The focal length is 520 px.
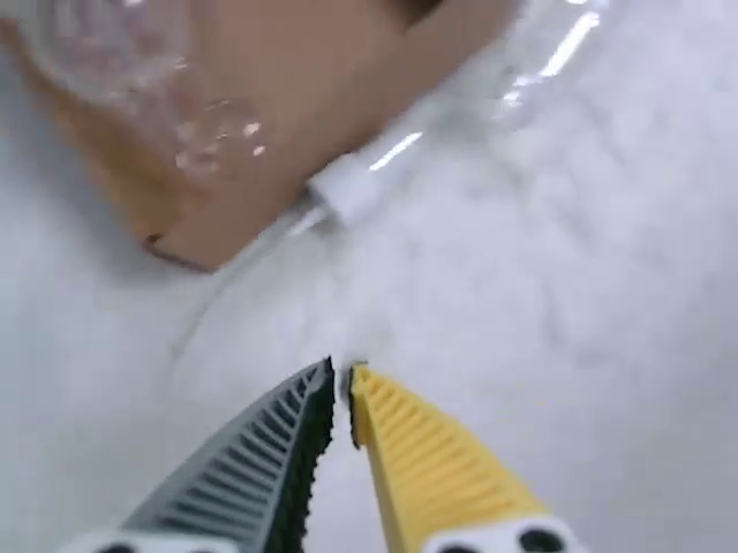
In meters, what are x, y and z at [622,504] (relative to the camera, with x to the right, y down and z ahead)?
(0.086, 0.077, 0.179)

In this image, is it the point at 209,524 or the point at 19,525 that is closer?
the point at 209,524

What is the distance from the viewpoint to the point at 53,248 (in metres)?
0.217

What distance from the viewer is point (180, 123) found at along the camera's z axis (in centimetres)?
20.5

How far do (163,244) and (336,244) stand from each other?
0.069 metres

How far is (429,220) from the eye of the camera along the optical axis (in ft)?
0.656

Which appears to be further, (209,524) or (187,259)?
(187,259)

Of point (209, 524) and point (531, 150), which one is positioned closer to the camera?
point (209, 524)

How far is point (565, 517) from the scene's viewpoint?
0.587 ft

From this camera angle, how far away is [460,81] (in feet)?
0.671

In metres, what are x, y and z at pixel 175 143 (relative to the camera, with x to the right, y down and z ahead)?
(-0.075, -0.053, 0.203)

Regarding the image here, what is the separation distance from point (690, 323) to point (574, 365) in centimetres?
4.3

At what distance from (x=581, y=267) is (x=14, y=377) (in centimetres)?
22.6

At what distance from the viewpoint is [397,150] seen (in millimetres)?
196

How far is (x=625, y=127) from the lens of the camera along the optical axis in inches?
7.74

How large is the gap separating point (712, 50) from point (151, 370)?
0.248m

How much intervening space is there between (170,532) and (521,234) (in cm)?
15.6

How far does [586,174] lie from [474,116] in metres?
0.047

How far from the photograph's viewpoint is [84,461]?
201 millimetres

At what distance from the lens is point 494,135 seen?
201 millimetres

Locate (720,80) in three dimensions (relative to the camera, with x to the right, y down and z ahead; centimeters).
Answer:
(13.2, -7.5, 19.5)
